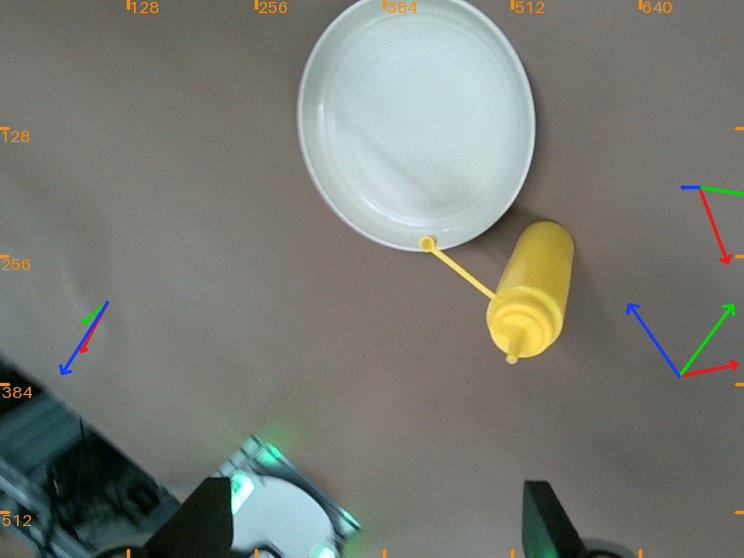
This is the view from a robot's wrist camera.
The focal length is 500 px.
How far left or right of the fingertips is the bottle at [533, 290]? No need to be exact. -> 86 mm right.
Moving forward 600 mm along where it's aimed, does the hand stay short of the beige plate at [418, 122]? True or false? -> False.
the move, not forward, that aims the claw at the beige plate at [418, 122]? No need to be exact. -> 17 mm right, 186 mm up.
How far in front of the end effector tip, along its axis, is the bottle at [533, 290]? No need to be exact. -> 150 mm.
